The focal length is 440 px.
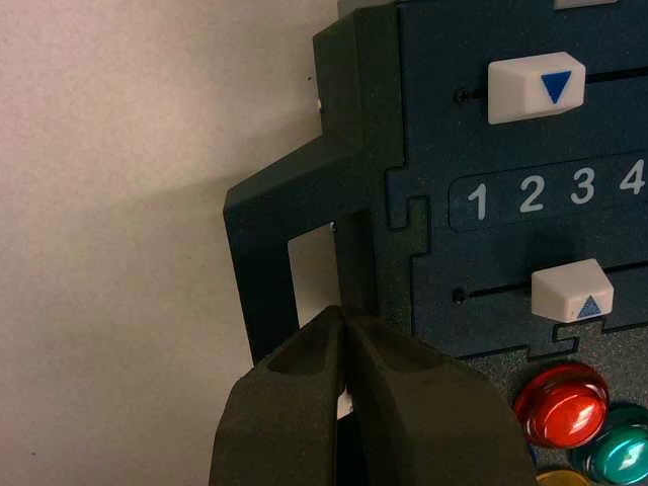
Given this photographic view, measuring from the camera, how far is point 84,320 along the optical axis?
0.671 ft

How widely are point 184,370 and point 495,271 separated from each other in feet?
0.529

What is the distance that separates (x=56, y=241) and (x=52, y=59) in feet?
0.249

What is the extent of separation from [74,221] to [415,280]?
0.149 meters

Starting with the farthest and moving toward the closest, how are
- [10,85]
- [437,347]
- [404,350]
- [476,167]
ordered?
1. [10,85]
2. [437,347]
3. [476,167]
4. [404,350]

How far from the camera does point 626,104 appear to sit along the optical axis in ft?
0.392

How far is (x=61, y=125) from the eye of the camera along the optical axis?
0.174m

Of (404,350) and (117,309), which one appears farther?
(117,309)

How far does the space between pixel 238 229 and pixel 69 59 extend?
11.3 cm

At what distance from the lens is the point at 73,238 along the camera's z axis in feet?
0.625

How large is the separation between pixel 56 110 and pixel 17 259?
2.74 inches

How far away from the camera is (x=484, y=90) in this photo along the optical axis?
0.112m

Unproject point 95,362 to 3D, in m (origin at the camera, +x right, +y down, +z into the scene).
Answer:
(-0.113, 0.059, 0.213)

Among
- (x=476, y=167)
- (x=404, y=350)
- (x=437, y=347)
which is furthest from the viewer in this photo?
(x=437, y=347)

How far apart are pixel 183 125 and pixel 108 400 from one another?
0.146 metres

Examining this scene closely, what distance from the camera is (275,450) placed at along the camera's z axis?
0.068 meters

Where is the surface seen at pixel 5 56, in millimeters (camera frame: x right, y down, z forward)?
(-122, -72, 163)

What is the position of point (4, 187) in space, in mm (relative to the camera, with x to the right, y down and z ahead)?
(-134, -23, 179)

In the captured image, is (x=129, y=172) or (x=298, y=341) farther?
(x=129, y=172)

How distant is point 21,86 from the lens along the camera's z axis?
167 mm

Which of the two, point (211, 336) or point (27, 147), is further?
point (211, 336)

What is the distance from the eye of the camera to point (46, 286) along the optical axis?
0.196 meters

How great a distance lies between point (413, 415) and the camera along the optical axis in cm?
7.4
